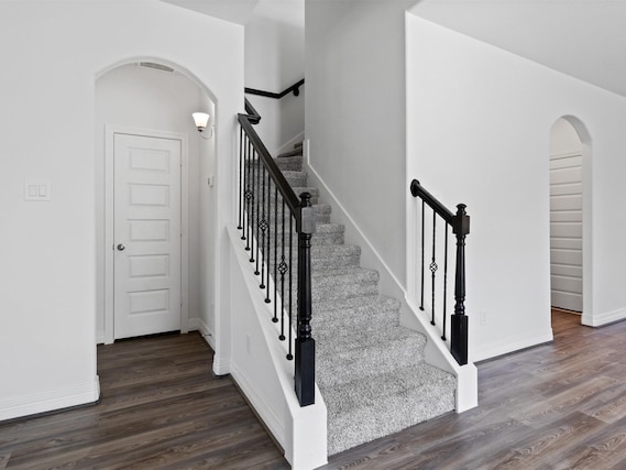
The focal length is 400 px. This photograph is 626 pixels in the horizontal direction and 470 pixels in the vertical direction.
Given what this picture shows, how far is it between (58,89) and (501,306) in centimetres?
372

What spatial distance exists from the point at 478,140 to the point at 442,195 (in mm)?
634

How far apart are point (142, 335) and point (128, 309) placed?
301 millimetres

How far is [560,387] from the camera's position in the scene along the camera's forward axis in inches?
109

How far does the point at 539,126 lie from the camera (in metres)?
3.71

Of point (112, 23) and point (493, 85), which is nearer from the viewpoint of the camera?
point (112, 23)

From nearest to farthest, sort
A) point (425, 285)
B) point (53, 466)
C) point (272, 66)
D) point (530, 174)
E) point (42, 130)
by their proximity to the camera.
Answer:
point (53, 466) < point (42, 130) < point (425, 285) < point (530, 174) < point (272, 66)

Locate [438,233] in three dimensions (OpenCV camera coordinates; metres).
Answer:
(0.98, -0.01, 3.05)

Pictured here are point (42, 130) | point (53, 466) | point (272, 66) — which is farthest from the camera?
point (272, 66)

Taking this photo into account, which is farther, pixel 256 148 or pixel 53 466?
pixel 256 148

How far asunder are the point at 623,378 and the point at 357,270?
2.17 metres

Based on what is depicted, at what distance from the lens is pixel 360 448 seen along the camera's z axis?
208 cm

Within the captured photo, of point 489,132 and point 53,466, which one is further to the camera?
point 489,132

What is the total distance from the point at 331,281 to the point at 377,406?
3.38 feet

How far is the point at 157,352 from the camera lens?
11.9 ft

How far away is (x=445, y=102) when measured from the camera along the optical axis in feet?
10.2

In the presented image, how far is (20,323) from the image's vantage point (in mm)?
2451

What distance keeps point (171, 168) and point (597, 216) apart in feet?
15.4

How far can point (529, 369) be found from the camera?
10.2 feet

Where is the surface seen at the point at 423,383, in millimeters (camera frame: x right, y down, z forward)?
(677, 912, 2403)

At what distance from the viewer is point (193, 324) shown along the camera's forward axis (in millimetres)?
4334

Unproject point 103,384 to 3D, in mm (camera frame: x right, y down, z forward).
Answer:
(-1508, 1082, 2913)

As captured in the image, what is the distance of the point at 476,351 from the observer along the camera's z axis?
327 centimetres
